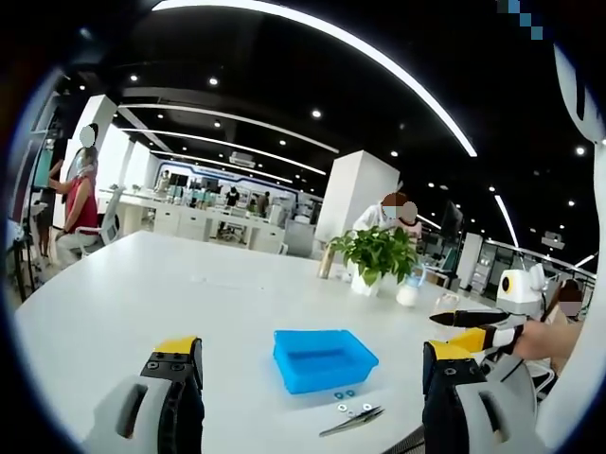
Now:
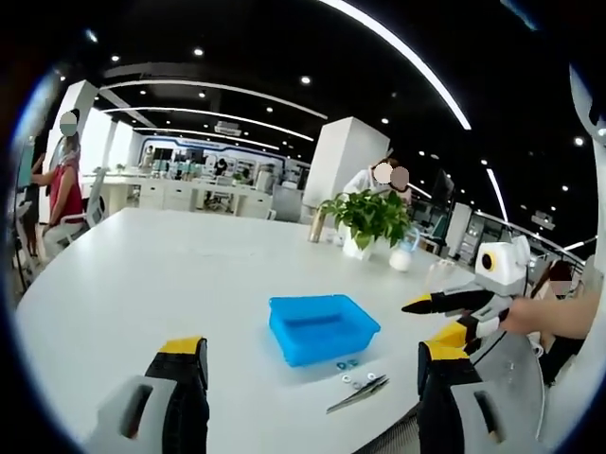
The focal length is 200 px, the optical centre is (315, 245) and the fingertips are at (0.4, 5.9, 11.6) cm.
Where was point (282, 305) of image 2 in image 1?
[287, 338]
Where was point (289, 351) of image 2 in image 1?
[290, 380]
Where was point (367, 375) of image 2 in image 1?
[363, 406]
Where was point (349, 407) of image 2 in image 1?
[343, 432]
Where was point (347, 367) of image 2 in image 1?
[344, 397]
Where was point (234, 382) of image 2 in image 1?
[235, 403]
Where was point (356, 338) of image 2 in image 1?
[355, 370]
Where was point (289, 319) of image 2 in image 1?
[292, 351]
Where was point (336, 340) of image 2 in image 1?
[336, 371]
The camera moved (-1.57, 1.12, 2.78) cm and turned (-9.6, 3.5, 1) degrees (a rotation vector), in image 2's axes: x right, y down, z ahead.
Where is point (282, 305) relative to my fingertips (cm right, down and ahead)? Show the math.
In image 1: (287, 338)
Lens distortion: small
Without the rotation = (287, 338) rotated by (9.6, -3.5, -1) degrees = (278, 301)
Shift in x = 278 - 282 = -4 px, too small to triangulate
Depth by eye ~ 34.5 cm
Right of the camera ~ -5.9 cm
Down from the camera ~ 10.9 cm
From the fingertips = (right, down, depth) - fingertips = (-5.9, 10.9, 34.5) - (0.4, 5.9, 11.6) = (-6.3, 5.0, 22.9) cm
Is that point where the fingertips would close? no
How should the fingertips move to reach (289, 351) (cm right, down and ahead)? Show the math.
In image 1: (290, 380)
Lens distortion: too large to triangulate
Depth by eye ~ 25.5 cm
Right of the camera ~ -3.7 cm
Down from the camera ~ 15.2 cm
From the fingertips = (right, down, depth) - fingertips = (-3.7, 15.2, 25.5) - (0.4, 5.9, 11.6) = (-4.1, 9.3, 13.9) cm
Is that point where the fingertips would close? no
